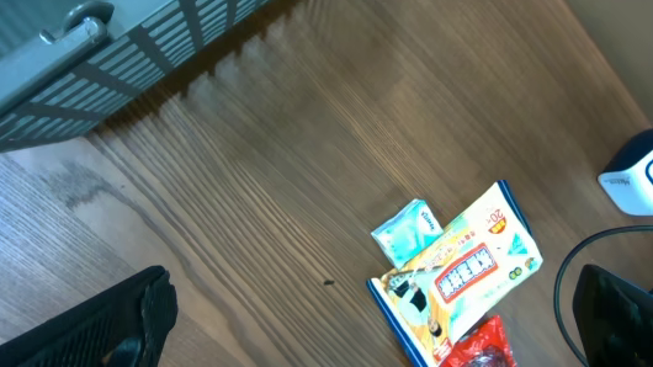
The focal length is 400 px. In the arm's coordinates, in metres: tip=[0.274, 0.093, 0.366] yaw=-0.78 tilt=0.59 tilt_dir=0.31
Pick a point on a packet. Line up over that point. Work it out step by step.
Packet: pixel (436, 294)
Where the gripper would land: (276, 193)
Error right in the picture ≈ 0.191 m
Error up in the picture ≈ -0.123 m
Picture right, in the arm's axes = (cos(yaw), sin(yaw)) = (cos(-0.78), sin(-0.78)) = (0.711, -0.703)
Picture up, in the arm's axes = (-sin(yaw), cos(yaw)) = (0.703, 0.711)
Move = error right * picture right + error up * picture up = 0.191 * (0.711, -0.703) + (-0.123) * (0.703, 0.711) = (0.049, -0.222) m
Goal = tip + move = (0.274, 0.093) + (0.049, -0.222) = (0.323, -0.129) m
Length of the move = sqrt(0.049^2 + (-0.222)^2) = 0.227 m
Lined up before moving (within 0.02 m)? 0.227 >= 0.02, so no
